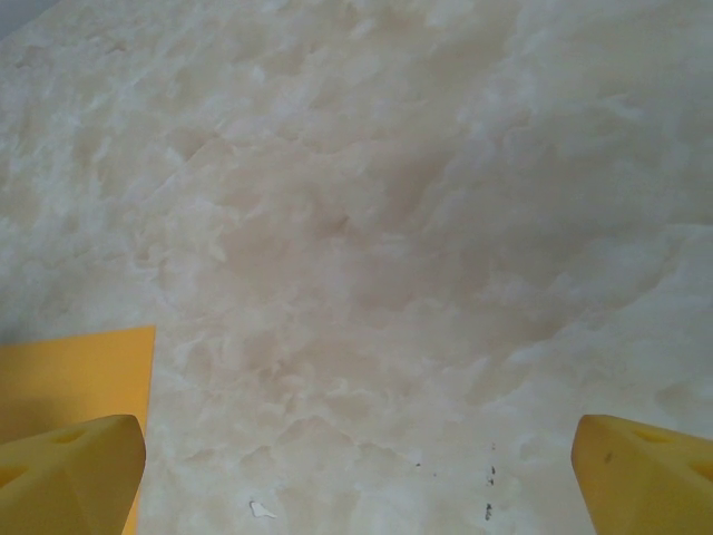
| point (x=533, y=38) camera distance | 8.8 inches |
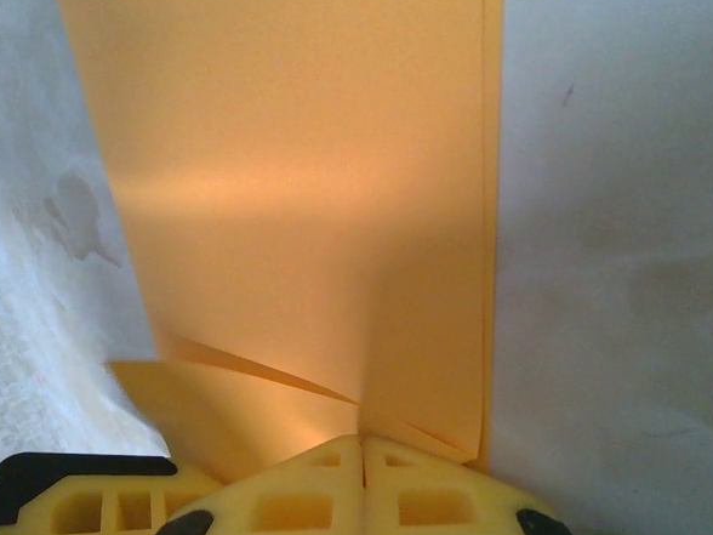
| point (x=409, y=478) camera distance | 2.8 inches |
